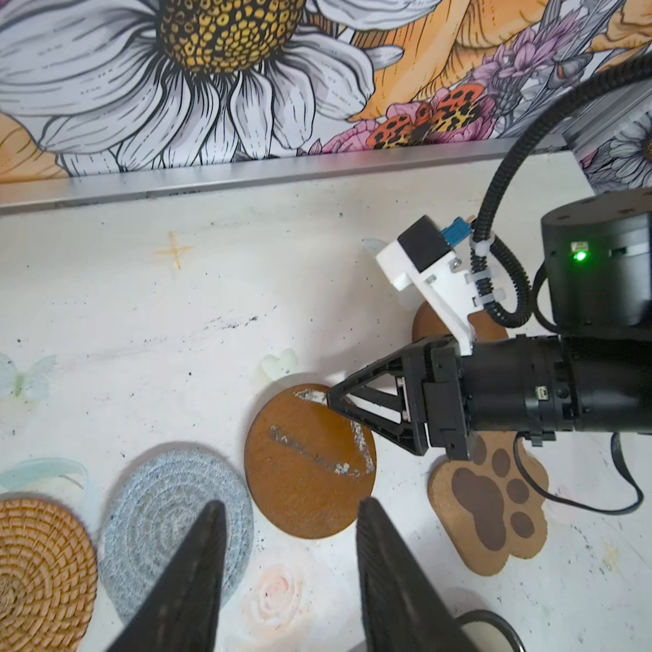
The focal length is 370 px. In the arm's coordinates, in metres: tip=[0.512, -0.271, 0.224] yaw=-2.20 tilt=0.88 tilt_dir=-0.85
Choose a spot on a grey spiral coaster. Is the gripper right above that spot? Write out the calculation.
Grey spiral coaster: pixel (160, 501)
Where the gripper would land: (222, 491)
Error right in the image ≈ -0.044 m
Error up in the image ≈ -0.005 m
Image right, in the arm's axes = (cos(yaw), sin(yaw)) = (cos(-2.20), sin(-2.20)) = (-0.589, -0.808)
Image up, in the arm's axes = (-sin(yaw), cos(yaw)) = (0.808, -0.589)
Move = error right · image right + error up · image up = -0.044 · (-0.589, -0.808) + (-0.005) · (0.808, -0.589) = (0.022, 0.038) m
Target = tip + move = (0.512, -0.271) + (0.022, 0.038) = (0.534, -0.233) m
Distance to move = √(0.022² + 0.038²) = 0.044 m
Lined up (within 0.02 m)? 0.044 ≥ 0.02, so no
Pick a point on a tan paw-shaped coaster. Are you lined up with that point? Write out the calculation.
Tan paw-shaped coaster: pixel (486, 503)
Where the gripper would land: (222, 491)
Error right in the image ≈ 0.233 m
Error up in the image ≈ -0.015 m
Image right, in the arm's axes = (cos(yaw), sin(yaw)) = (cos(-2.20), sin(-2.20)) = (-0.589, -0.808)
Image up, in the arm's axes = (-sin(yaw), cos(yaw)) = (0.808, -0.589)
Move = error right · image right + error up · image up = 0.233 · (-0.589, -0.808) + (-0.015) · (0.808, -0.589) = (-0.149, -0.179) m
Target = tip + move = (0.512, -0.271) + (-0.149, -0.179) = (0.363, -0.450) m
Distance to move = √((-0.149)² + (-0.179)²) = 0.233 m
Lined up (within 0.02 m)? 0.233 ≥ 0.02, so no
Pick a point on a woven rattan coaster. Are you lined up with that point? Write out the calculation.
Woven rattan coaster: pixel (0, 585)
Where the gripper would land: (222, 491)
Error right in the image ≈ -0.133 m
Error up in the image ≈ -0.047 m
Image right, in the arm's axes = (cos(yaw), sin(yaw)) = (cos(-2.20), sin(-2.20)) = (-0.589, -0.808)
Image up, in the arm's axes = (-sin(yaw), cos(yaw)) = (0.808, -0.589)
Move = error right · image right + error up · image up = -0.133 · (-0.589, -0.808) + (-0.047) · (0.808, -0.589) = (0.040, 0.135) m
Target = tip + move = (0.512, -0.271) + (0.040, 0.135) = (0.552, -0.136) m
Distance to move = √(0.040² + 0.135²) = 0.141 m
Lined up (within 0.02 m)? 0.141 ≥ 0.02, so no
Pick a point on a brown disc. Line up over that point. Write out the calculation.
Brown disc: pixel (308, 449)
Where the gripper would land: (222, 491)
Error right in the image ≈ 0.065 m
Error up in the image ≈ 0.028 m
Image right, in the arm's axes = (cos(yaw), sin(yaw)) = (cos(-2.20), sin(-2.20)) = (-0.589, -0.808)
Image up, in the arm's axes = (-sin(yaw), cos(yaw)) = (0.808, -0.589)
Move = error right · image right + error up · image up = 0.065 · (-0.589, -0.808) + 0.028 · (0.808, -0.589) = (-0.016, -0.069) m
Target = tip + move = (0.512, -0.271) + (-0.016, -0.069) = (0.496, -0.340) m
Distance to move = √((-0.016)² + (-0.069)²) = 0.071 m
Lined up to begin with (within 0.02 m)? 0.071 ≥ 0.02, so no
